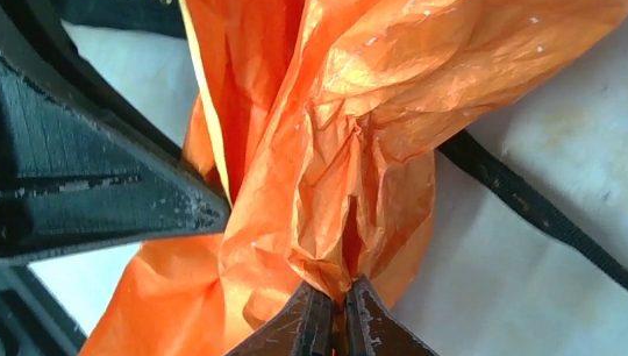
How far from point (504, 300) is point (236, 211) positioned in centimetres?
8.6

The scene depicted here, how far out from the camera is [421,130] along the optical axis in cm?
12.6

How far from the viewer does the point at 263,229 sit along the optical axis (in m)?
0.14

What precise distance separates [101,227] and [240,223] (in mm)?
63

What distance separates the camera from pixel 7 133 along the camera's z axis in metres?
0.16

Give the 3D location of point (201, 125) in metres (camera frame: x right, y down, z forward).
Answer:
(-0.038, -0.018, 0.179)

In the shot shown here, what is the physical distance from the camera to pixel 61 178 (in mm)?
171

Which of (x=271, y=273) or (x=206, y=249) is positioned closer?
(x=271, y=273)

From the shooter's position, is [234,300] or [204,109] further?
[204,109]

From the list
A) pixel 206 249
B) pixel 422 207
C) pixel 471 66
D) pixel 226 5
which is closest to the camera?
pixel 471 66

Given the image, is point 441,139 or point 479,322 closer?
point 441,139

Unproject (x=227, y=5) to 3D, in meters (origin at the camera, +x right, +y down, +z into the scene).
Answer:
(-0.027, -0.054, 0.164)

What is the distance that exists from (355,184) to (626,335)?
0.09m

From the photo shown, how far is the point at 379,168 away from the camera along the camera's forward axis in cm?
12.6

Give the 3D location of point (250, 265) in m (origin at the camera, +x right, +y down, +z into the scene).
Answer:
(-0.018, 0.025, 0.145)

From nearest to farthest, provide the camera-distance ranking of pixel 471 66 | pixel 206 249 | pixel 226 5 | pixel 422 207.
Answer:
pixel 471 66, pixel 422 207, pixel 226 5, pixel 206 249

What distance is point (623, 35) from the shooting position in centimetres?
13.2

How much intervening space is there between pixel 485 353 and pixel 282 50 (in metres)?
0.12

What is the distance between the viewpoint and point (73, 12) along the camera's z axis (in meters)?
0.29

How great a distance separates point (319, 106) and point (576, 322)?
0.313 ft

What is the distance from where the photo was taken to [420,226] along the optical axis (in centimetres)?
14.2

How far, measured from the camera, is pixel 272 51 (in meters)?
0.17

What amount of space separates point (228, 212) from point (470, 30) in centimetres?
10.3
